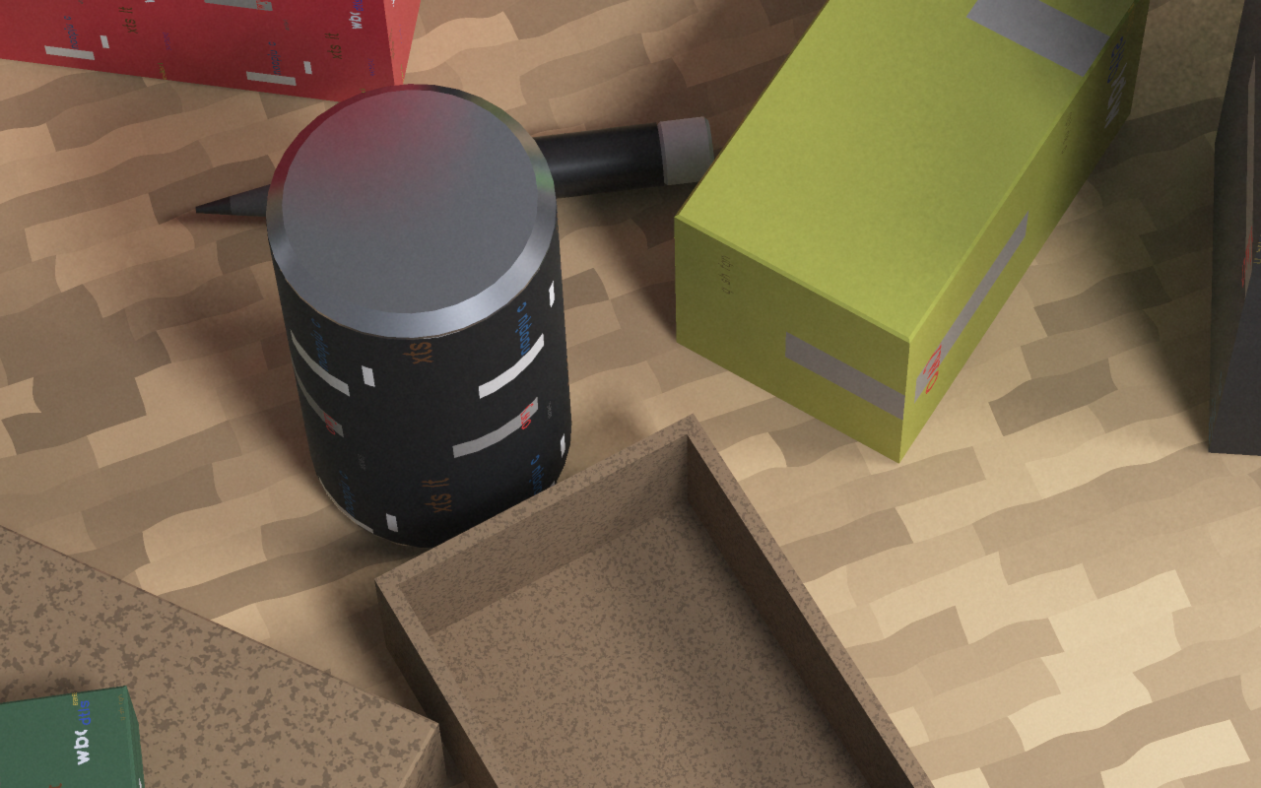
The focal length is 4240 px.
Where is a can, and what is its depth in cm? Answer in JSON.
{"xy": [423, 309], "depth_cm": 94.6}
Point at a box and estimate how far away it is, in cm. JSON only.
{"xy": [896, 197], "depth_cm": 101.9}
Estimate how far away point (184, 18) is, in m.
1.08
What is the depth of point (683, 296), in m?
1.05
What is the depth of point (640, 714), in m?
1.03
